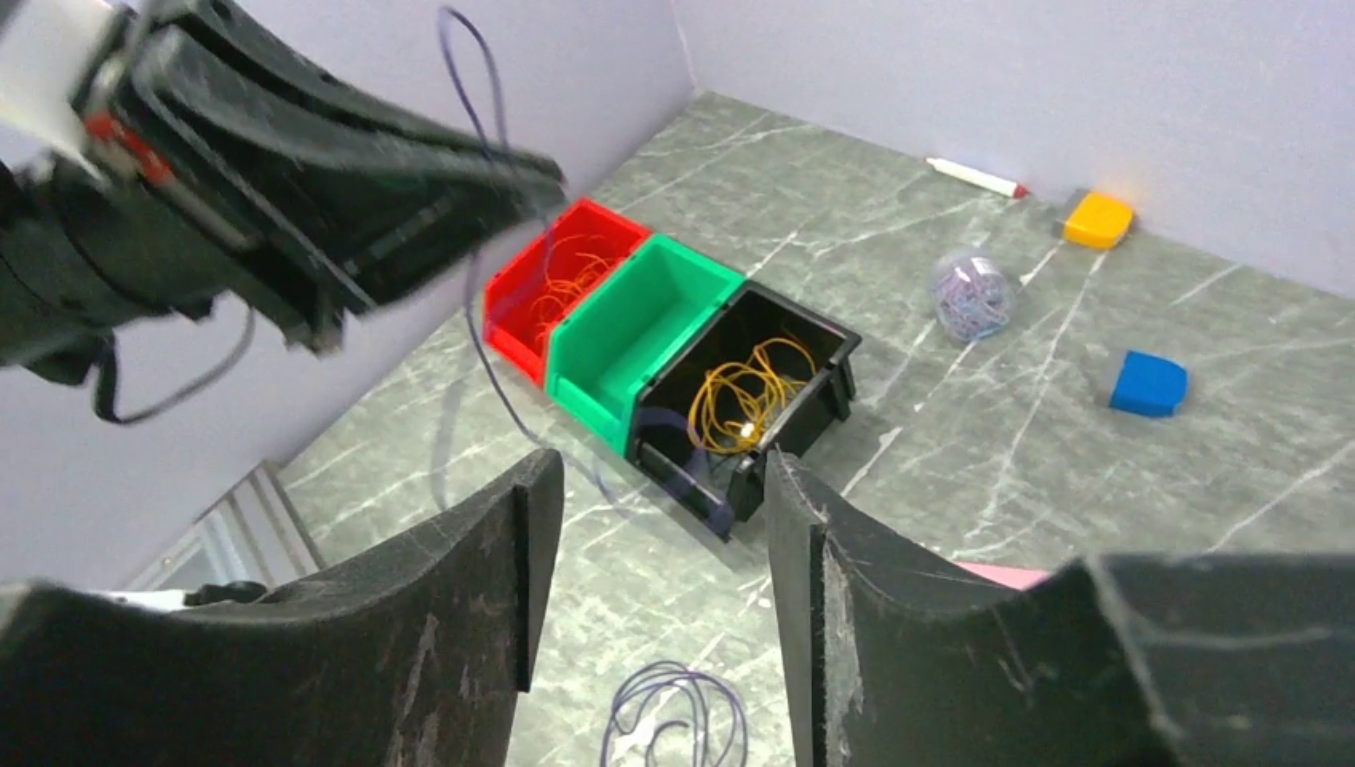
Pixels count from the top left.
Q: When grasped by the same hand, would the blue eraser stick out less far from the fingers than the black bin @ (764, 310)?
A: yes
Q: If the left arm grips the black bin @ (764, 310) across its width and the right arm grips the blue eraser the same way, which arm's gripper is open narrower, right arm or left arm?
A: right arm
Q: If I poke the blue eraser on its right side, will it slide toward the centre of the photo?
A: yes
